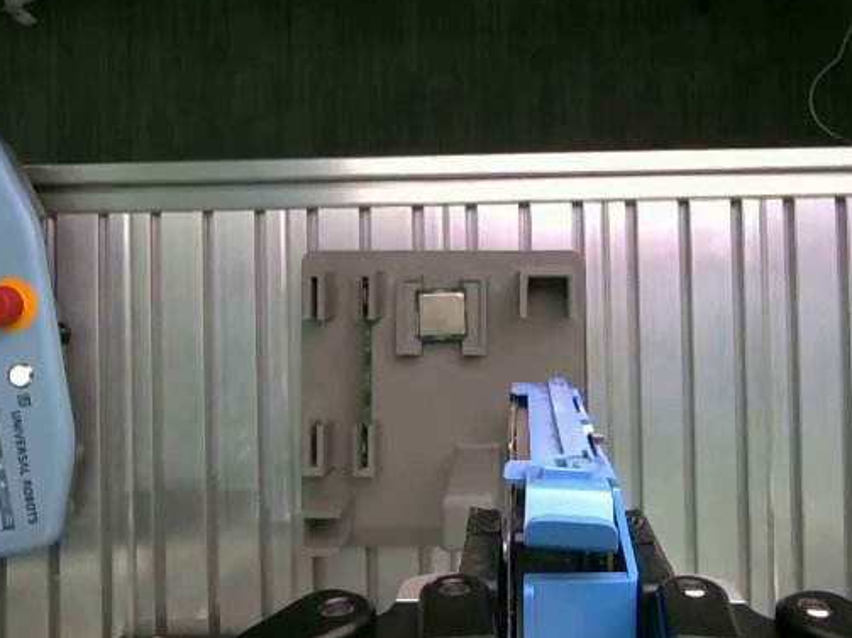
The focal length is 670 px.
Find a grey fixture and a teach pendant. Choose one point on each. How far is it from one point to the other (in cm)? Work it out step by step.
Grey fixture: pixel (442, 349), depth ~ 48.8 cm
Teach pendant: pixel (9, 425), depth ~ 45.7 cm
Difference in the image plane ~ 30.0 cm
Depth difference = 48.8 - 45.7 = 3.1 cm
Straight-line distance = sqrt(difference in the image plane**2 + depth difference**2) = sqrt(30.0**2 + 3.1**2) = 30.2 cm
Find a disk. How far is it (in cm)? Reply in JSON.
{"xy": [561, 478], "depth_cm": 13.5}
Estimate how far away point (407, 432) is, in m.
0.49
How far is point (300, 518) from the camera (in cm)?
49.3
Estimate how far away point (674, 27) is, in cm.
133.8
